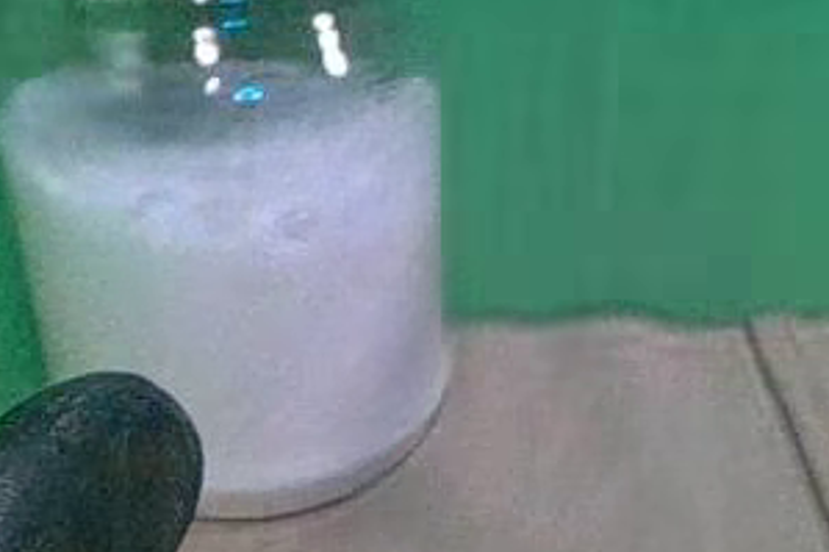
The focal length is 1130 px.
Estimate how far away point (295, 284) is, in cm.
25.4
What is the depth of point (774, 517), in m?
0.296
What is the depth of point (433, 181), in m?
0.284
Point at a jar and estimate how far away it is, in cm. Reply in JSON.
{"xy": [214, 106], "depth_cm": 23.2}
